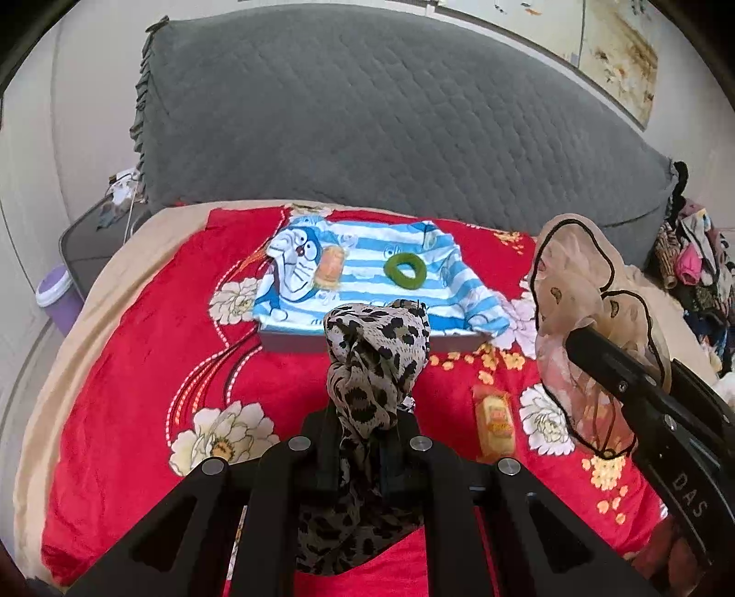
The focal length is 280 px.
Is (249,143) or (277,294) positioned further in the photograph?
(249,143)

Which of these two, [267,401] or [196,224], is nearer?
[267,401]

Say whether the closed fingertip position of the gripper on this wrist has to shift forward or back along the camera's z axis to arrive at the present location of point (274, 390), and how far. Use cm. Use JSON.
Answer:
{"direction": "forward", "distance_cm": 18.8}

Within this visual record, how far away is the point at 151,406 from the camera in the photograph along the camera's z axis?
255 millimetres

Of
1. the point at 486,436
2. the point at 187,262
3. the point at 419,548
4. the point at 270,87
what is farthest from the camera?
the point at 270,87

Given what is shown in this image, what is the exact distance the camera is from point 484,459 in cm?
26.3

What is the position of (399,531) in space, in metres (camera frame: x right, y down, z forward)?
(0.014, 0.082, 0.084)

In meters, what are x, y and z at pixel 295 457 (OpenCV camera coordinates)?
(-0.020, 0.042, 0.075)

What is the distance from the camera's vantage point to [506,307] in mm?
456

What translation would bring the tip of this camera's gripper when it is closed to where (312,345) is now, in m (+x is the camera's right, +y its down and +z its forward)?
(-0.065, 0.004, 0.225)

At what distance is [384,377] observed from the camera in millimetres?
86

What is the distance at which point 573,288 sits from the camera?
101 mm

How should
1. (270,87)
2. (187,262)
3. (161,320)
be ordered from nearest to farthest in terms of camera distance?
(161,320), (187,262), (270,87)

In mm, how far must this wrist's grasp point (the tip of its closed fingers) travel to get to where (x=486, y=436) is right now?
220

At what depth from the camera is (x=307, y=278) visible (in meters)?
0.46

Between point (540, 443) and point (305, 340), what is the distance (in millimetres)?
328

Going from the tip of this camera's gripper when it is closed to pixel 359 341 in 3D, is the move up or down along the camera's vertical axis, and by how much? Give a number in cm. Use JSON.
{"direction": "up", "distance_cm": 2.6}

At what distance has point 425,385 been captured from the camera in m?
0.34

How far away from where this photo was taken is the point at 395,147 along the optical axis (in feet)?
2.07

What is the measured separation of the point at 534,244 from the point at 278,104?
73.2 centimetres

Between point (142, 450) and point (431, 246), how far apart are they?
54.4cm

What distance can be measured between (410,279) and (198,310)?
0.34 meters

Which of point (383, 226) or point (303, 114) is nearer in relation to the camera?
point (383, 226)

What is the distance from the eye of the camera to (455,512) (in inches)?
2.09

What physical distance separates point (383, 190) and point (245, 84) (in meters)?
0.47

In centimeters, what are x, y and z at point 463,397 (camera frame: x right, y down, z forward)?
(12.4, 10.4, 32.9)

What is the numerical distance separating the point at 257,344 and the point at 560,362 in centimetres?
34.1
